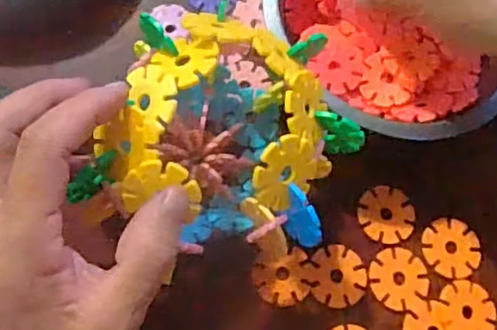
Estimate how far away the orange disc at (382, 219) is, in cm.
33.4
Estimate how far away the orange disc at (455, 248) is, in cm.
32.9
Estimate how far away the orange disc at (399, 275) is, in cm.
32.2
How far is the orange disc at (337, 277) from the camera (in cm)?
32.0
